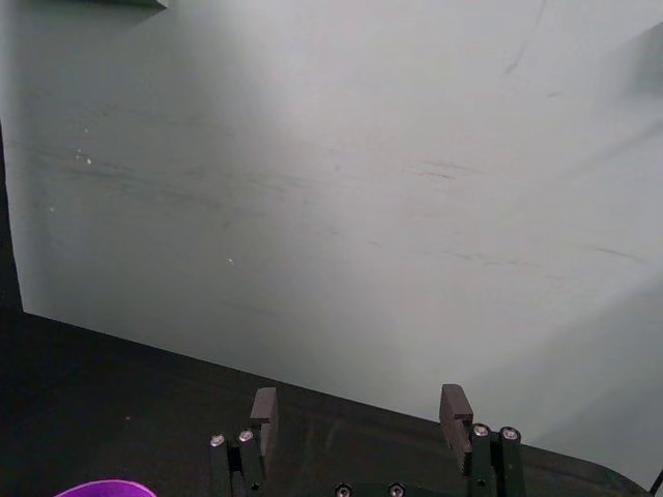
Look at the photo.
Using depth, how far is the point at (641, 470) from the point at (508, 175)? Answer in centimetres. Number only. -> 57.9
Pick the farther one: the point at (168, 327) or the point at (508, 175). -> point at (168, 327)
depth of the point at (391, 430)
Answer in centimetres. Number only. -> 42.5
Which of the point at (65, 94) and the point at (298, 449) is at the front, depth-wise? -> point at (298, 449)
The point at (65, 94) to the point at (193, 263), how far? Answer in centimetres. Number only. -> 41.2
